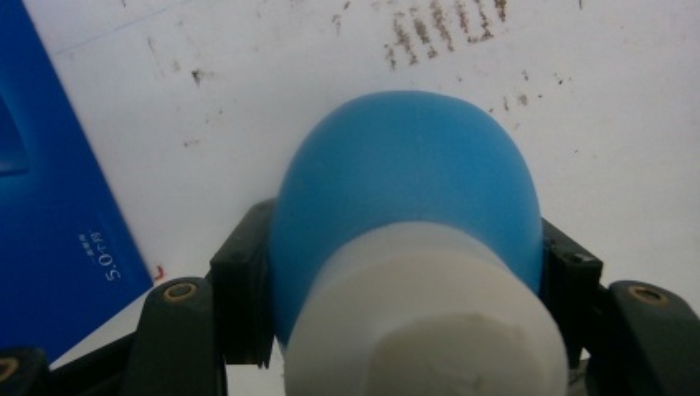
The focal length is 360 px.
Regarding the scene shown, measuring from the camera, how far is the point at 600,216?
22.5 cm

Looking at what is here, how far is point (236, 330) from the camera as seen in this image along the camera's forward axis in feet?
0.248

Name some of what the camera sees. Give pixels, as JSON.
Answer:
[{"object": "blue bottle", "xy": [405, 183]}]

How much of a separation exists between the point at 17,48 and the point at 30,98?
29 mm

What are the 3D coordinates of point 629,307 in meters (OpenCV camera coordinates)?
(0.051, 0.020, 0.065)

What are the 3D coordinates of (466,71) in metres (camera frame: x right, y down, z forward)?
(0.068, -0.074, 0.209)

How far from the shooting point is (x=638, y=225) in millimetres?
225

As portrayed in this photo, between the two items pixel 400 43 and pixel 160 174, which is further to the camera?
pixel 160 174

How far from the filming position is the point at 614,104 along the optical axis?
0.209 m

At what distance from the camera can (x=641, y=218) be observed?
0.224 m

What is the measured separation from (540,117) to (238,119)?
18.3cm

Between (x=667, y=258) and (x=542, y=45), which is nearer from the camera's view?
(x=542, y=45)

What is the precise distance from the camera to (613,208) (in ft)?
0.734

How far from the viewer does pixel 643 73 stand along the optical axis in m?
0.205

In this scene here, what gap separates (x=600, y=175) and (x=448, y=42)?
0.409 ft

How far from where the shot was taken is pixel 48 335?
172 millimetres

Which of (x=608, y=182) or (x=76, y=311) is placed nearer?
(x=76, y=311)
